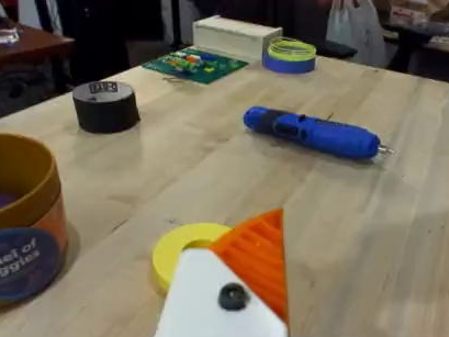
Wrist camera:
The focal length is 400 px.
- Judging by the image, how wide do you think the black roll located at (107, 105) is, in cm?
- 8.2 centimetres.
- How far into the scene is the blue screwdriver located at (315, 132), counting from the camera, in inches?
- 22.2 inches.
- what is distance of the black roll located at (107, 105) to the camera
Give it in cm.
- 56.0 centimetres.
